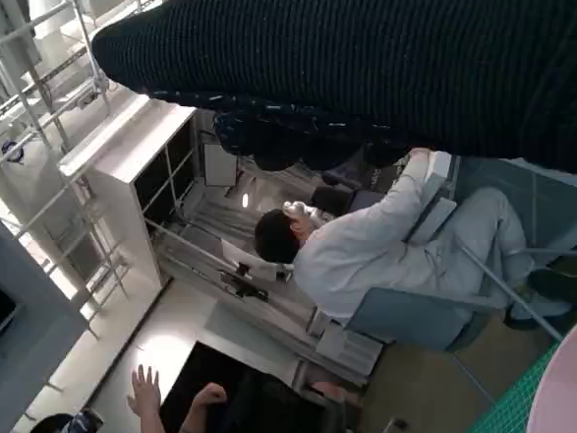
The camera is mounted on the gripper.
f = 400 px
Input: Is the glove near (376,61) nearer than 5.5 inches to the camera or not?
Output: Yes
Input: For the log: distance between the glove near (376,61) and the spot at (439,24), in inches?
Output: Approximately 0.4 inches
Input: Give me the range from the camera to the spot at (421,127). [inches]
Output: Approximately 2.8 inches
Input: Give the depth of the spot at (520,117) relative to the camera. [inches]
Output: Approximately 2.5 inches
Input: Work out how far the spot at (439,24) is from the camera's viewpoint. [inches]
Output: Approximately 2.5 inches
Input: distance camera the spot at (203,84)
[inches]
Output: Approximately 3.2 inches
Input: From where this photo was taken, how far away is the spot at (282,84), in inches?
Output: Approximately 2.9 inches
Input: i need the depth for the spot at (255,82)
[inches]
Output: Approximately 3.0 inches
